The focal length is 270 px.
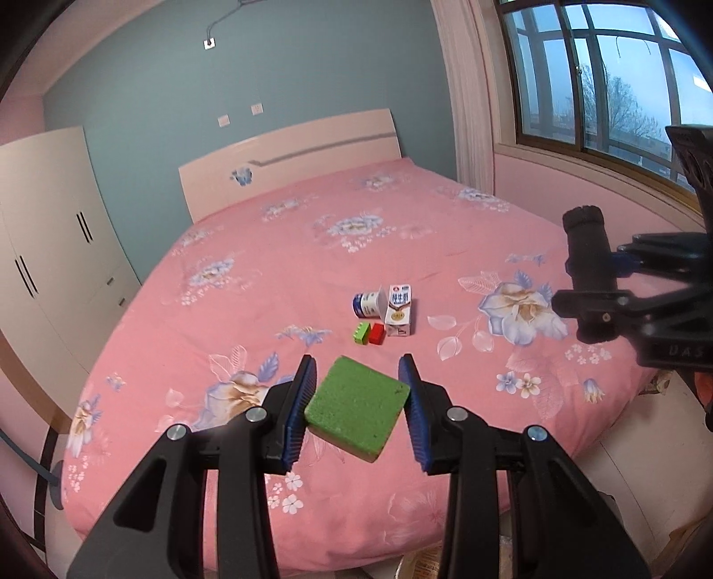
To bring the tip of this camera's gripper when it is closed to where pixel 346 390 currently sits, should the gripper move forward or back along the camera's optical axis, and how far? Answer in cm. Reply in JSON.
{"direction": "back", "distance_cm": 4.1}

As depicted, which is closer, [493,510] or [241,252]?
[493,510]

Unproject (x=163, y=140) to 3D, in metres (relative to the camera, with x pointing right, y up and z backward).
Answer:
(-1.580, 1.259, -1.505)

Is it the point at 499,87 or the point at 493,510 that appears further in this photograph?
the point at 499,87

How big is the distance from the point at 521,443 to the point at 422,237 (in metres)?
0.84

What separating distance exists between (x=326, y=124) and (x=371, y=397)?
2.19 metres

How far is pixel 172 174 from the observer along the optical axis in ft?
5.52

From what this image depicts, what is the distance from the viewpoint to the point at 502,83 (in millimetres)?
1330

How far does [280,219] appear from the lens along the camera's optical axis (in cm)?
132.4

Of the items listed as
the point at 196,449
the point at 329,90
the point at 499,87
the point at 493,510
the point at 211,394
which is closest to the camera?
the point at 493,510

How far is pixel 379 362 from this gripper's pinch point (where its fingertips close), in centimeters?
37.2

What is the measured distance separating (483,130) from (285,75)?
5.084ft

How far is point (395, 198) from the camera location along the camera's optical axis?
1.24 meters

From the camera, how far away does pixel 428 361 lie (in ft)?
1.52

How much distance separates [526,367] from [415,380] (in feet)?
1.34

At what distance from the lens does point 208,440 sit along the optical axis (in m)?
0.07

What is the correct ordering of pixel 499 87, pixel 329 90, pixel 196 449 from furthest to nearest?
1. pixel 329 90
2. pixel 499 87
3. pixel 196 449

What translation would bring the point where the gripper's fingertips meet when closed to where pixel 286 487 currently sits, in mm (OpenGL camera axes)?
(-105, -241, -183)

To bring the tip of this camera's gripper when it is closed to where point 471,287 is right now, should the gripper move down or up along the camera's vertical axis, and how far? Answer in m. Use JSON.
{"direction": "up", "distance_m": 0.053}

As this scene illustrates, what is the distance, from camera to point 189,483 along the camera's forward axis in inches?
1.94

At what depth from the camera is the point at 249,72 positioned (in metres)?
1.43

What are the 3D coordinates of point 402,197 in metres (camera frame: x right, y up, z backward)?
(0.204, 0.466, -1.232)

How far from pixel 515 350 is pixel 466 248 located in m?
0.40

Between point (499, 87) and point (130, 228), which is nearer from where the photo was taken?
point (499, 87)

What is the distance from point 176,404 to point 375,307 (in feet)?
1.61

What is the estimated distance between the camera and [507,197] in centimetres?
177.1

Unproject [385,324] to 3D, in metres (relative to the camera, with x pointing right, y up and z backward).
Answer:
(0.051, -0.055, -0.530)
